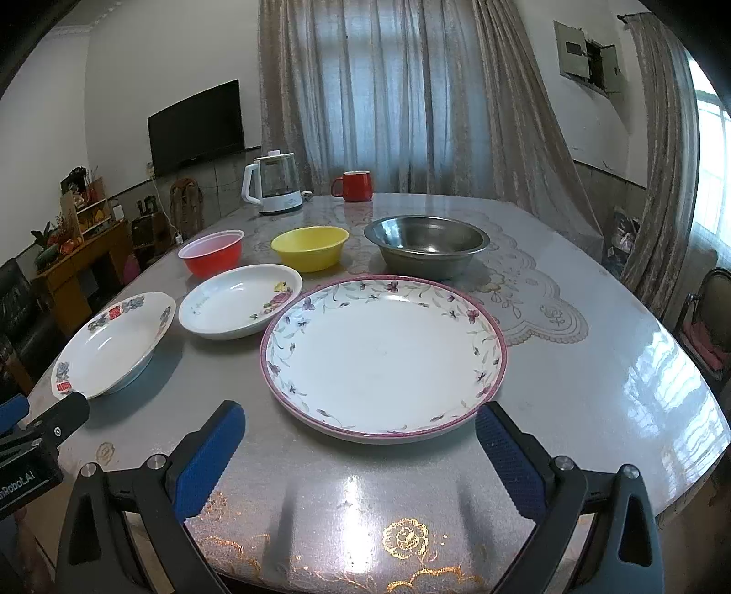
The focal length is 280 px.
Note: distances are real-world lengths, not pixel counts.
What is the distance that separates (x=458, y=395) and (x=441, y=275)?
191mm

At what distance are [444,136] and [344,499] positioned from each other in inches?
78.49

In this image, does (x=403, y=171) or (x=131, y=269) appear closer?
(x=403, y=171)

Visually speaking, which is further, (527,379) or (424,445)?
(527,379)

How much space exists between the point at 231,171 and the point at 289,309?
2.18 metres

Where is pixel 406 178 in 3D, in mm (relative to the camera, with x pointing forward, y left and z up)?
(1748, -326, 967)

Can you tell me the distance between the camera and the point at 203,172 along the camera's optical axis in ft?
6.01

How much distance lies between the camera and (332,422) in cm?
17.9

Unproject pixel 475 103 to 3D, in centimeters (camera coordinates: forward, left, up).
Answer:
(129.7, -75.0, 138.7)

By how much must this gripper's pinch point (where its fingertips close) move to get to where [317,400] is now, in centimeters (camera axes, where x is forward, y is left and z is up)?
(7.4, 3.2, -2.4)

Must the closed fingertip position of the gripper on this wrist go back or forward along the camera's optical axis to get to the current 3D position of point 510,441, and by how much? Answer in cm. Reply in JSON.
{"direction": "back", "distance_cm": 5.4}

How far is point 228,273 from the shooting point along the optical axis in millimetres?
351

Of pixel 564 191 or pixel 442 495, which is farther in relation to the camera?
pixel 564 191

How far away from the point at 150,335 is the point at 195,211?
7.267 ft

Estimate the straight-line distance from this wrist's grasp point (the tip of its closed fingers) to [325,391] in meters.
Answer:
0.09

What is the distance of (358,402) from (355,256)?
0.29 metres

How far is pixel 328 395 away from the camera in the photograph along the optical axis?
20.8cm

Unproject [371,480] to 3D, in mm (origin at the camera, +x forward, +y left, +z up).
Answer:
(156, -8, -101)

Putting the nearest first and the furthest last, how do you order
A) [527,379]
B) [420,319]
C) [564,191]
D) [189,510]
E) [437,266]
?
[189,510], [527,379], [420,319], [437,266], [564,191]

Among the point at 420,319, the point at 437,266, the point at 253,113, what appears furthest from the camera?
the point at 253,113

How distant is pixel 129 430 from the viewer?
0.17 meters

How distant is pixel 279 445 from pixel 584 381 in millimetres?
274

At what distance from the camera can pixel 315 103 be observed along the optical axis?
1.48 m

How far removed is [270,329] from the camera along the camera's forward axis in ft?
0.77

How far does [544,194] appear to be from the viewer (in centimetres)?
142.2

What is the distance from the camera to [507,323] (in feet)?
0.92

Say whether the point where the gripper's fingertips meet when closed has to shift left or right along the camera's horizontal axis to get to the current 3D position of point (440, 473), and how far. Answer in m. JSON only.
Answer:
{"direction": "right", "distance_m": 0.051}
